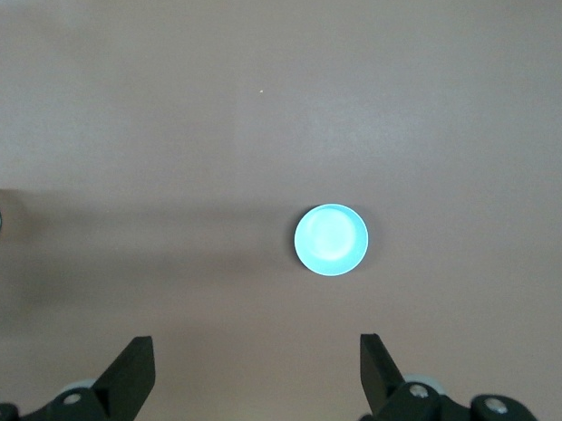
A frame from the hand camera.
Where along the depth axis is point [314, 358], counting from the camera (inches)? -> 25.6 in
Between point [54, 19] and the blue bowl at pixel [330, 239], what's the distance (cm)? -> 60.0 cm
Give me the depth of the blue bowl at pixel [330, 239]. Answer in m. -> 0.608 m
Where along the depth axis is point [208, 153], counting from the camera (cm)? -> 61.0 cm
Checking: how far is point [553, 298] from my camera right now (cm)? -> 62.1 cm
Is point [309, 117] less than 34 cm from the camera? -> nope
